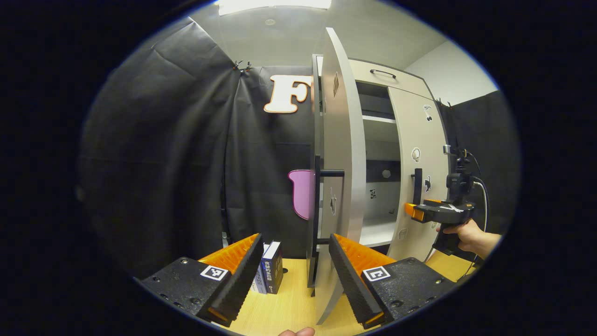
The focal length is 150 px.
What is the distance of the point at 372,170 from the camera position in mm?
639

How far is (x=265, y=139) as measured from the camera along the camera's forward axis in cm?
68.9

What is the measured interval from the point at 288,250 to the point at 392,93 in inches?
36.06

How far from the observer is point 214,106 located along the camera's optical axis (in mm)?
509

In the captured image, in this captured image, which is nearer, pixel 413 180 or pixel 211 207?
pixel 413 180

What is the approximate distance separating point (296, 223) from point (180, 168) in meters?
0.58

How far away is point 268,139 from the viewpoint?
2.264ft

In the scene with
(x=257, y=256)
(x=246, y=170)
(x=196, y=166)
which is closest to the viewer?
(x=257, y=256)

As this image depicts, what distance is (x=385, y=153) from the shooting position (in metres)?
0.65

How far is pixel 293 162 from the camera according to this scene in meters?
0.70

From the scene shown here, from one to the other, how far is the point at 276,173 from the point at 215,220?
37.8cm

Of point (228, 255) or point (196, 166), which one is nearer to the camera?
point (228, 255)

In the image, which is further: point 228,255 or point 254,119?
point 254,119

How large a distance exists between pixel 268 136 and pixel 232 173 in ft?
0.85

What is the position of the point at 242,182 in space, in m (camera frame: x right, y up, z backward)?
(-0.253, -0.061, -0.654)

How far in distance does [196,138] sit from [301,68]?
71.8 cm

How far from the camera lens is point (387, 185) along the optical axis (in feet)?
2.07

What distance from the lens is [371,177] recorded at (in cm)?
63.6

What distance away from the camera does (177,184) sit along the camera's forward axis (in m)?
0.38

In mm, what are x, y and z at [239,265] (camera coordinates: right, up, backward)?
(-40, -75, -78)

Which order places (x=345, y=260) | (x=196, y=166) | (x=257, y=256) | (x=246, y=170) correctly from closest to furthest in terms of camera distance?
(x=345, y=260)
(x=257, y=256)
(x=196, y=166)
(x=246, y=170)

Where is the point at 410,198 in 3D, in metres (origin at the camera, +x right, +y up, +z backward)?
(0.326, -0.092, -0.334)

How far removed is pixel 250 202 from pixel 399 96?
0.79 metres
